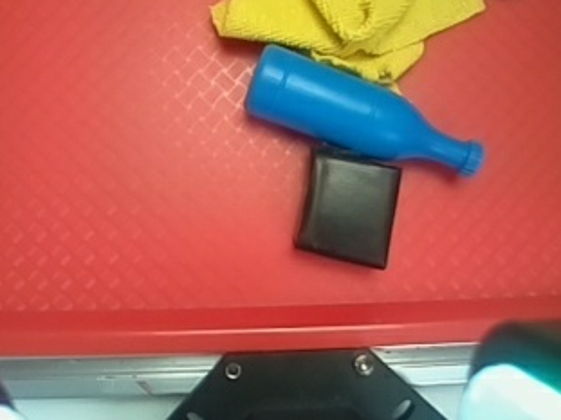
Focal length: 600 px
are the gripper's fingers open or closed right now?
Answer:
the gripper looks open, with its fingers spread far apart.
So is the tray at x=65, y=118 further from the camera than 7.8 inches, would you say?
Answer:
Yes.
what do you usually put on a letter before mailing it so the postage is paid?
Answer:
a stamp
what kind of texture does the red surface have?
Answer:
it has a raised, woven-looking crosshatch pattern.
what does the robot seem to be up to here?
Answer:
picking up or sorting objects
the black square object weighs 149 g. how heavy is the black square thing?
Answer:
149 g
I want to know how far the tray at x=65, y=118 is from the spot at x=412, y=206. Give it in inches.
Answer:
About 6.8 inches.
